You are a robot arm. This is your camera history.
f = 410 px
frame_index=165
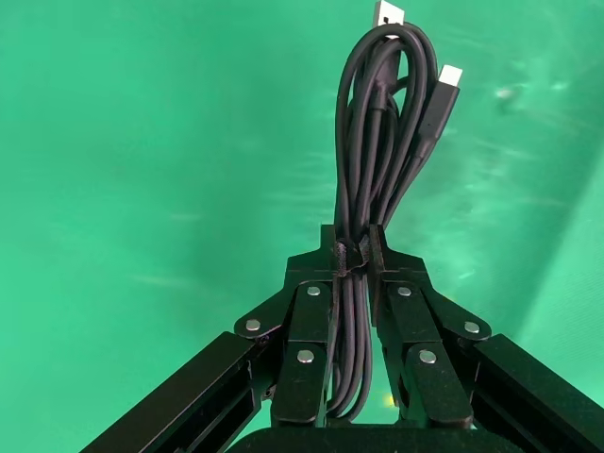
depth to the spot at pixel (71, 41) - 24.4 cm
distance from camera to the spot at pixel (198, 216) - 24.8 cm
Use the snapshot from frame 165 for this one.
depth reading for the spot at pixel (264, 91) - 23.3 cm
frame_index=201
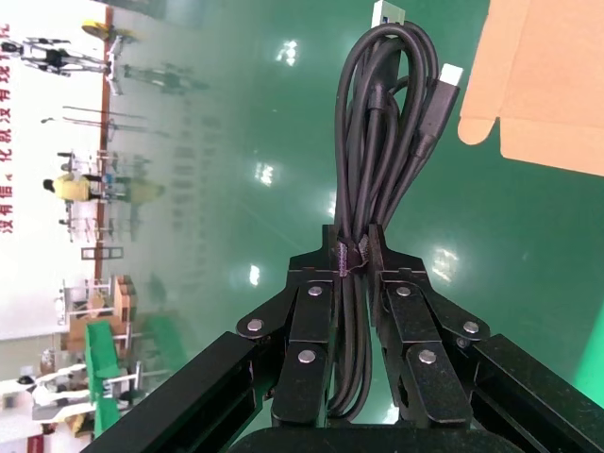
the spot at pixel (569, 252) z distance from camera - 43.6 cm
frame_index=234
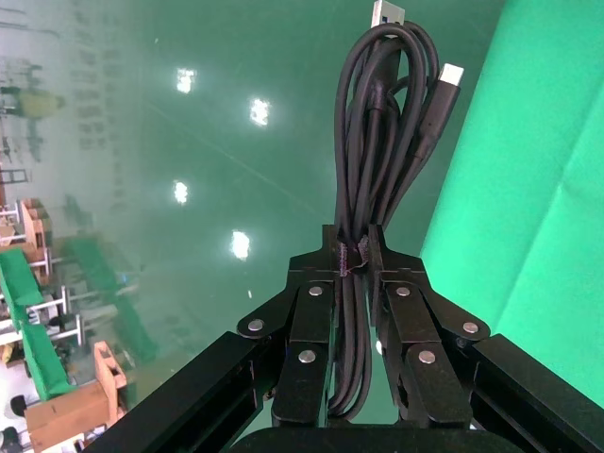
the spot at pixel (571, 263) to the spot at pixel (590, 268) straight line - 1.6 cm
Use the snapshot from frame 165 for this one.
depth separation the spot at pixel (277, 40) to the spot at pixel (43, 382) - 4.2 cm
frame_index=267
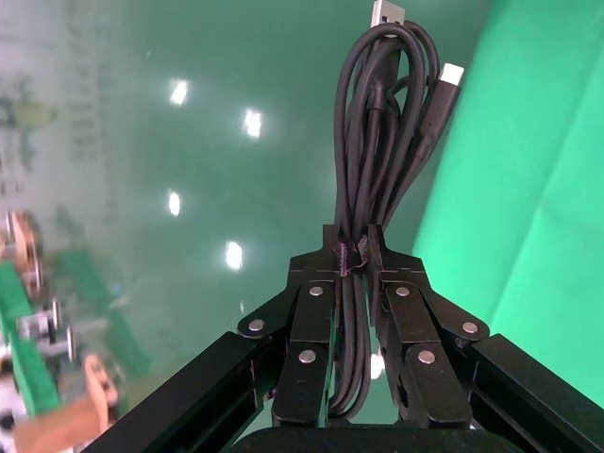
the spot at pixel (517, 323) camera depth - 40.3 cm
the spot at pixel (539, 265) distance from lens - 38.2 cm
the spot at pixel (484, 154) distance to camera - 40.6 cm
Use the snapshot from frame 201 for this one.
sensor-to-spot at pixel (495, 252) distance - 51.3 cm
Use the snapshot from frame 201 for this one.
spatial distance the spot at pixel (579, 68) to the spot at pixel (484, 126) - 11.4 cm
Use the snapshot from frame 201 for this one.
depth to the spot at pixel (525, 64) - 44.6 cm
